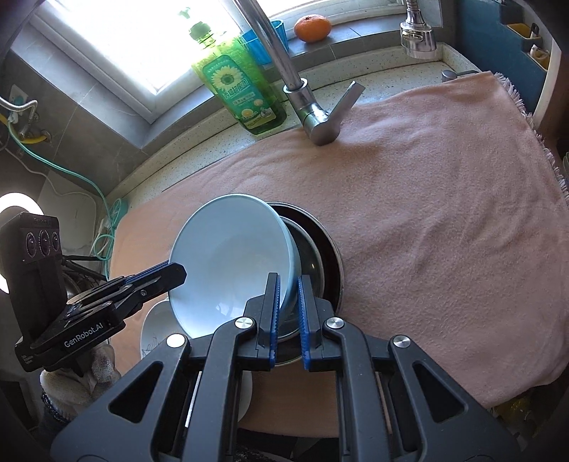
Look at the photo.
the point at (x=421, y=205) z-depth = 20.5cm
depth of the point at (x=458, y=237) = 17.7cm
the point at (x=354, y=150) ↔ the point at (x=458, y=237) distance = 16.3cm
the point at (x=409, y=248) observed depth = 19.9cm
